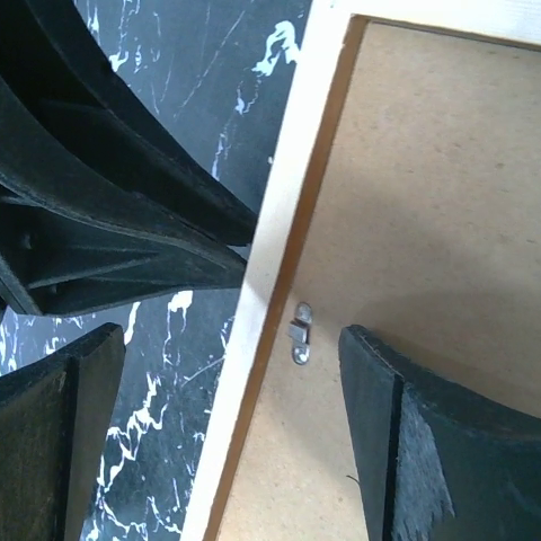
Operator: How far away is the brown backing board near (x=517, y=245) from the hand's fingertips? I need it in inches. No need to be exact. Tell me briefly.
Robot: Roughly 3 inches.
